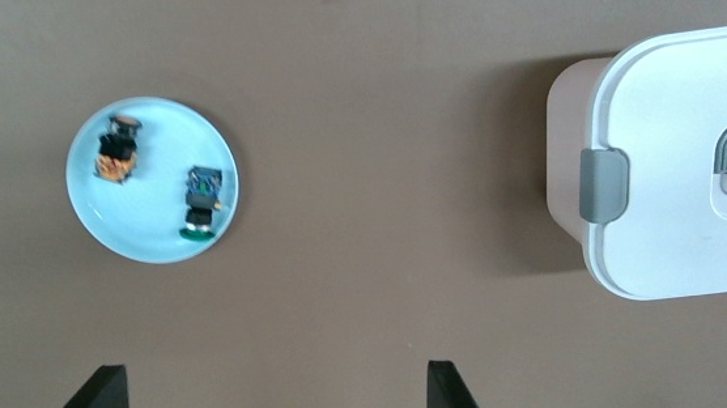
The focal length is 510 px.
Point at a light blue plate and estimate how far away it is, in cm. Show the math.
Location: (135, 217)
Edges: (96, 236), (209, 123)
Size in the image = sqrt((209 - 96)**2 + (236 - 123)**2) = 160 px
True size ~ 18.0 cm
Distance = focal length * true size / size in the image = 510 * 18.0 / 160 = 57.4 cm
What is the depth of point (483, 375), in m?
0.644
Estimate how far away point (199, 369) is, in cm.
62.7
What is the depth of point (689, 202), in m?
0.434
